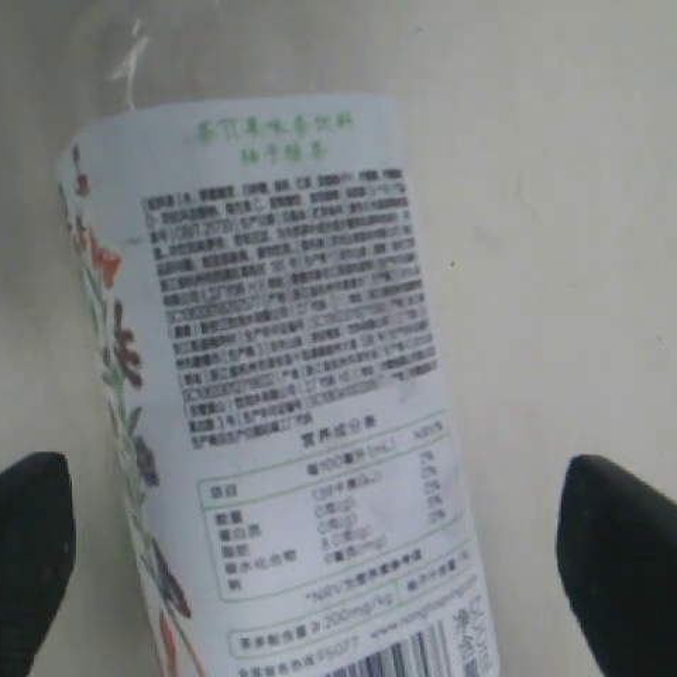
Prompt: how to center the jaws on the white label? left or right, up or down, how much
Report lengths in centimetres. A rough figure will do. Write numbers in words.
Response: left one centimetre, then up five centimetres

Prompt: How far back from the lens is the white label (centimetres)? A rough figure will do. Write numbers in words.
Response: eleven centimetres

